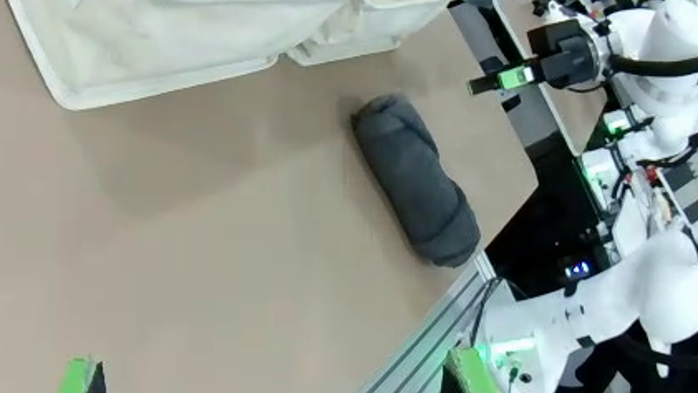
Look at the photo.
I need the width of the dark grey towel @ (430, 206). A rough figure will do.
Approx. 7cm
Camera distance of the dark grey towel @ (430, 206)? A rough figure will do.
Approx. 65cm
